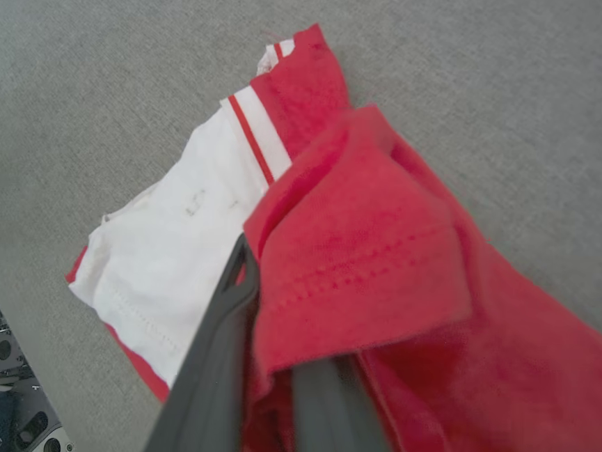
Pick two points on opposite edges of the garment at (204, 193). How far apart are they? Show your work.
True span ≈ 18.3 cm
Edge pixels: (114, 336), (309, 28)
Span in pixels = √((309 − 114)² + (336 − 28)²) = 365 px
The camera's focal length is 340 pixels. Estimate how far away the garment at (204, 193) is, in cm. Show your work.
Depth = focal length × true span ÷ span in pixels = 340 × 18.3 ÷ 365 = 17.0 cm
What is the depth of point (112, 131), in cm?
22.0
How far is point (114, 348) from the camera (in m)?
0.193
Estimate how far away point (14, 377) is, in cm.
45.6
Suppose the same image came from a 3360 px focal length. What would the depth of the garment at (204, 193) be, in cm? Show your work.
Depth = focal length × true span ÷ span in pixels = 3360 × 18.3 ÷ 365 = 168.5 cm
